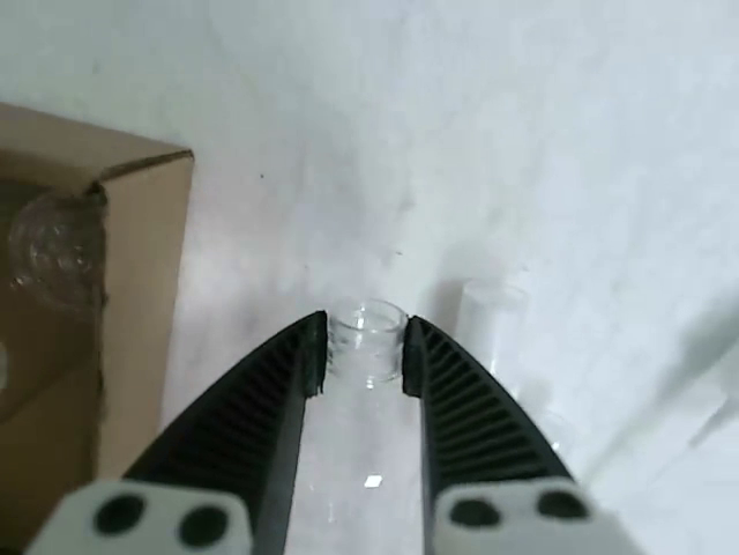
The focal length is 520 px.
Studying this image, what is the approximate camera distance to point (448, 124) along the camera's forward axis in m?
0.144

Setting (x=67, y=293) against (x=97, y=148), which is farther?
(x=67, y=293)

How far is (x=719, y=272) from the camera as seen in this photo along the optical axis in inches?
6.15

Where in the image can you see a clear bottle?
(367,342)

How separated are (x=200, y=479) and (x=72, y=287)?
0.313 feet

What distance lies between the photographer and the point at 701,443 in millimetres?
171

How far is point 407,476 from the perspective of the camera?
173 mm

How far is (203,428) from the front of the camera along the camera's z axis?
0.095 m

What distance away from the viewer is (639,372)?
0.164 m

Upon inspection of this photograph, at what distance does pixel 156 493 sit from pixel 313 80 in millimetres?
108

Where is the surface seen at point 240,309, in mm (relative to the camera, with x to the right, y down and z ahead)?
(-43, 10, 159)

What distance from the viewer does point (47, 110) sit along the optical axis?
142 mm

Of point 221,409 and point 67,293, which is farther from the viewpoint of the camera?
point 67,293

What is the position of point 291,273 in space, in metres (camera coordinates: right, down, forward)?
(-0.026, -0.001, 0.156)

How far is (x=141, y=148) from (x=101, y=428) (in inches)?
2.53

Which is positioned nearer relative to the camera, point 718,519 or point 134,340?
point 134,340

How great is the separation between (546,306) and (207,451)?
0.108 metres

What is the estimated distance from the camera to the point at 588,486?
17.7 centimetres
